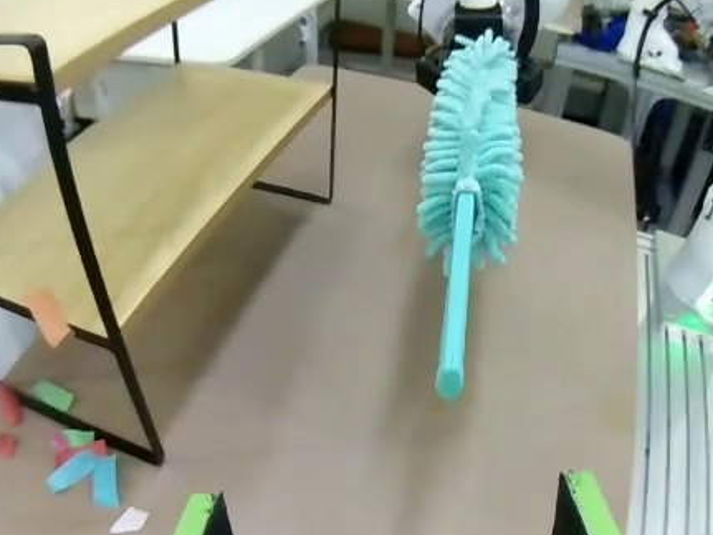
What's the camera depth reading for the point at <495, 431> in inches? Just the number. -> 20.3
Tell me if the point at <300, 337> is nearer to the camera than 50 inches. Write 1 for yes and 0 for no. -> 1
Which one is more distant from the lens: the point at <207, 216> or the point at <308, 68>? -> point at <308, 68>
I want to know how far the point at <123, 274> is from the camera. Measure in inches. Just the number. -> 16.2
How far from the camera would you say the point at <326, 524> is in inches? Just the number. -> 17.4
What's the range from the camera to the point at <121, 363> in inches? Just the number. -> 14.9
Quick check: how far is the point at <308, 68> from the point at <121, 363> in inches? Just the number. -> 32.0
